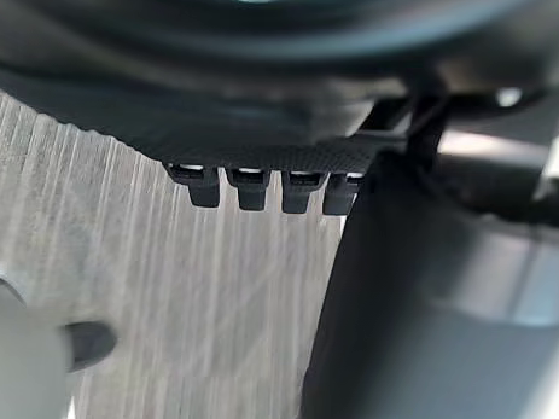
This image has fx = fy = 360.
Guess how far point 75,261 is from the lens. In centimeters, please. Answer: 55.2 cm.
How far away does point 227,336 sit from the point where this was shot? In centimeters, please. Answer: 61.2 cm.
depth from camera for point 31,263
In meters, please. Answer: 0.528 m.
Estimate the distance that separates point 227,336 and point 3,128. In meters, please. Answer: 0.488 m.
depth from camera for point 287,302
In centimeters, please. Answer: 67.9 cm.
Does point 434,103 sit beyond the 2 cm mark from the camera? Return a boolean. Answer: True
